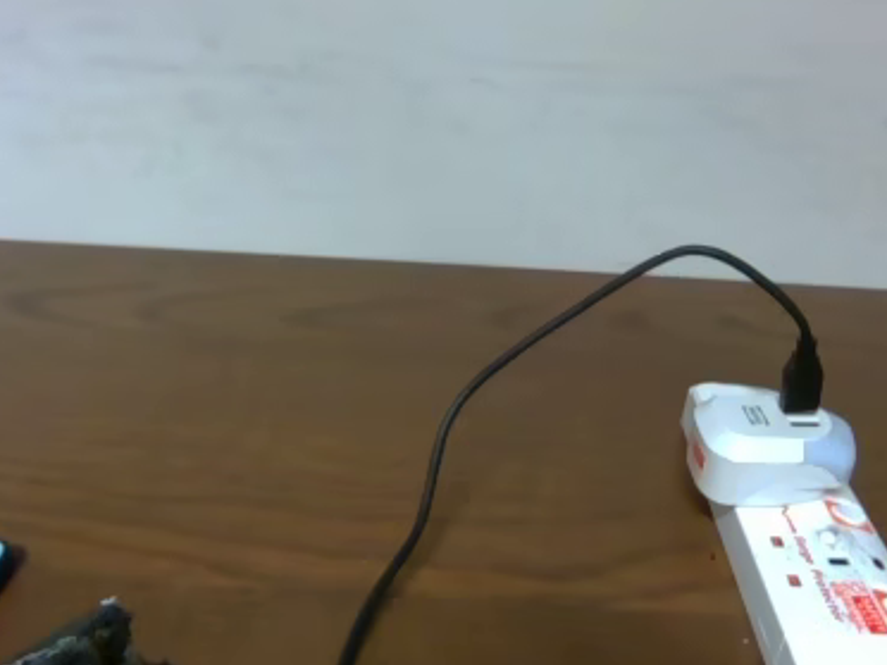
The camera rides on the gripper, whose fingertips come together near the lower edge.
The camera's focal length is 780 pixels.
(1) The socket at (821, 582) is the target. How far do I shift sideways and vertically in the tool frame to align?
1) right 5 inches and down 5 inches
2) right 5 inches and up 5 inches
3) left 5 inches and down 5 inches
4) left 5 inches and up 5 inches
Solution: 1
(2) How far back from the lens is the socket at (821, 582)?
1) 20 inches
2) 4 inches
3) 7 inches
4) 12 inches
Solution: 4
